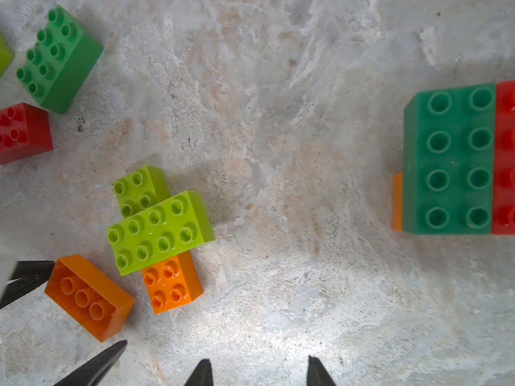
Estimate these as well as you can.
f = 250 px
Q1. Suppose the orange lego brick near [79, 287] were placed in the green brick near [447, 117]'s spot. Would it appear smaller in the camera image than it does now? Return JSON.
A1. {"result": "no"}

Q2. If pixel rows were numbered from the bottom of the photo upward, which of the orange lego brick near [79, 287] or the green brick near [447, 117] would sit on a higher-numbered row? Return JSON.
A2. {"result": "the green brick"}

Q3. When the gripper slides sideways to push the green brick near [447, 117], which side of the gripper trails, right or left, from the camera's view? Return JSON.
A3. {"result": "left"}

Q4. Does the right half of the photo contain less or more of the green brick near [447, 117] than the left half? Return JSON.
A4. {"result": "more"}

